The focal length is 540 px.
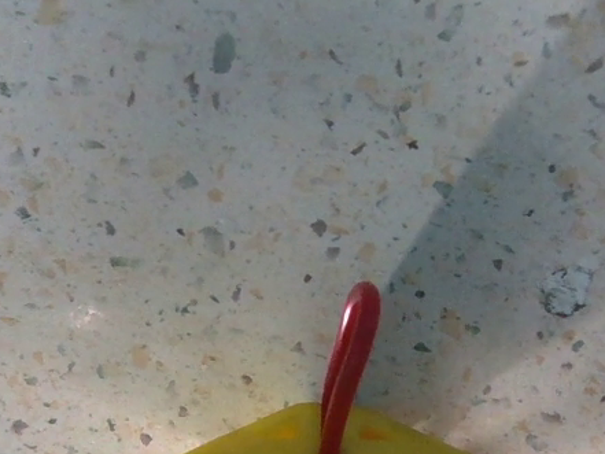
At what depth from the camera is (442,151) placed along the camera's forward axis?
7.9cm

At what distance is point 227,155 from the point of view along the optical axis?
0.083 metres

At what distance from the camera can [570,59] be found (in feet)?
0.244

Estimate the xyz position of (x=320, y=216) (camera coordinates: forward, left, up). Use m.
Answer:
(0.084, -0.003, 0.002)

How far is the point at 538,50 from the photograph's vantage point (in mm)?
74

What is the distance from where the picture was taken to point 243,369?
9.2cm

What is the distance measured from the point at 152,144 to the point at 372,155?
0.034 meters

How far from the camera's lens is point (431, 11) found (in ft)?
0.245

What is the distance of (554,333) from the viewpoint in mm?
84

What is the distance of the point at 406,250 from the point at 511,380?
0.029 meters

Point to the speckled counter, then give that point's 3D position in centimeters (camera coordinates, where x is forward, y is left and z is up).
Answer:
[157,118], at (8.3, 2.2, 1.7)

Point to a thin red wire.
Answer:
(350, 325)

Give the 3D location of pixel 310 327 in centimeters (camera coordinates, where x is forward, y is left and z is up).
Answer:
(8.9, -0.1, -1.7)

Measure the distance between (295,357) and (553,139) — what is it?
53 mm

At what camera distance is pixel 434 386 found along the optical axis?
8.9 centimetres

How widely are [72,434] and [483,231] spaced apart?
8.2 centimetres
